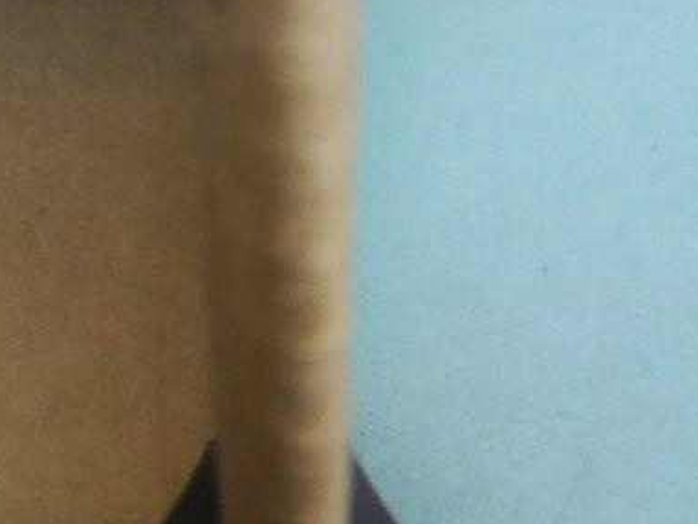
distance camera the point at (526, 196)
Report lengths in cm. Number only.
46.5
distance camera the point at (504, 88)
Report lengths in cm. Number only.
49.4
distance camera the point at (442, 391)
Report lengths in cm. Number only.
42.3
